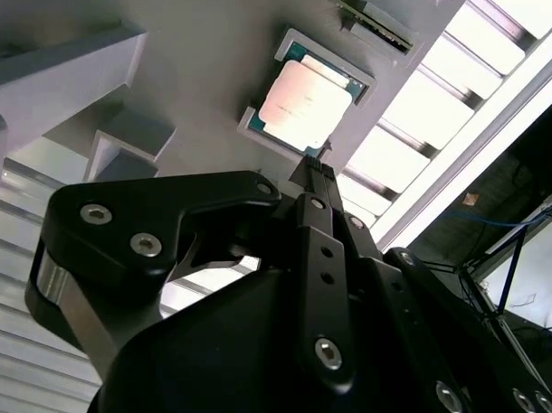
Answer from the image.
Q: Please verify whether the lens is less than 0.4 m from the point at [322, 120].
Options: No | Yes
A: Yes
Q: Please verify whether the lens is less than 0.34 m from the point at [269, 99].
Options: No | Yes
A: Yes
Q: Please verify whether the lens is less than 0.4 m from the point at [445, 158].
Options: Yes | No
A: Yes
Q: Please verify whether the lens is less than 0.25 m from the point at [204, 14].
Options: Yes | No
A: Yes
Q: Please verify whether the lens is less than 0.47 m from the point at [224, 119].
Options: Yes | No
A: Yes
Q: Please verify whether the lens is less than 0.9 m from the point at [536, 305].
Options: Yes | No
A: No
